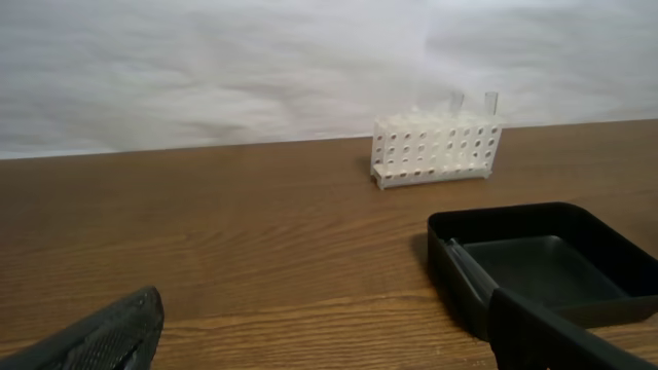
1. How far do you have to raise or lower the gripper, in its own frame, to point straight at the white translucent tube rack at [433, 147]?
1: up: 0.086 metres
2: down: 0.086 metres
2
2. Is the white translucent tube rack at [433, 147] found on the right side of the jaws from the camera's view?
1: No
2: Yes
2
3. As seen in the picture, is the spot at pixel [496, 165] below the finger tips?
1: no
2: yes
1
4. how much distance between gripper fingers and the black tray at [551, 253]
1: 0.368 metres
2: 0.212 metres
1
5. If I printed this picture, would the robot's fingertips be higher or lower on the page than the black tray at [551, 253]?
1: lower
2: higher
1
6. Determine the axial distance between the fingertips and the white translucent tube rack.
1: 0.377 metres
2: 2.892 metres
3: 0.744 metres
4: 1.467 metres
1
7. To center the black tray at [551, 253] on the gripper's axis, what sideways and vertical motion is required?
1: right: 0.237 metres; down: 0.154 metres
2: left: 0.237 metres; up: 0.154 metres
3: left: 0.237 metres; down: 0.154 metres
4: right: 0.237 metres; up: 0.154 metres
1
